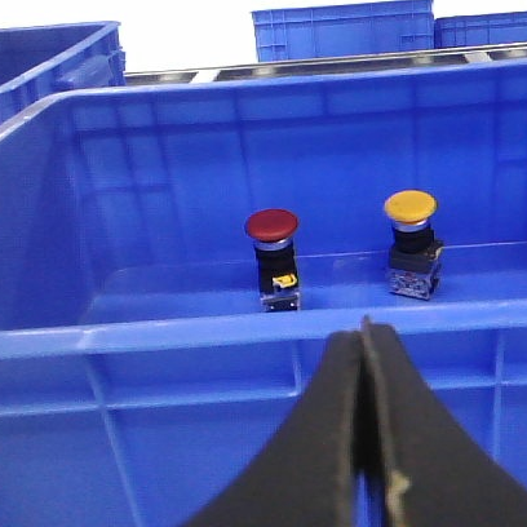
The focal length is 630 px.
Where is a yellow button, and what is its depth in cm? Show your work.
Position in the image: (407, 207)
Opposite edges: (384, 206), (437, 206)
Size in pixels = 437 - 384 = 53 px
Physical size: about 3.8 cm
Distance from the camera = focal length * physical size / size in pixels = 630 * 3.8 / 53 = 45.2 cm
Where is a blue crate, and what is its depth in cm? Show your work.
Position in the image: (377, 26)
Opposite edges: (256, 36), (433, 23)
Size in pixels = sqrt((433 - 256)^2 + (36 - 23)^2) = 177 px
Physical size: about 40.2 cm
Distance from the camera = focal length * physical size / size in pixels = 630 * 40.2 / 177 = 143.1 cm
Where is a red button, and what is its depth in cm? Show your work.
Position in the image: (271, 224)
Opposite edges: (246, 226), (297, 226)
Size in pixels = 297 - 246 = 51 px
Physical size: about 3.7 cm
Distance from the camera = focal length * physical size / size in pixels = 630 * 3.7 / 51 = 45.7 cm
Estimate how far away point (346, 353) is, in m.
0.101
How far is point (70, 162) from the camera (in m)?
0.491
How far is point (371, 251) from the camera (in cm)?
54.4
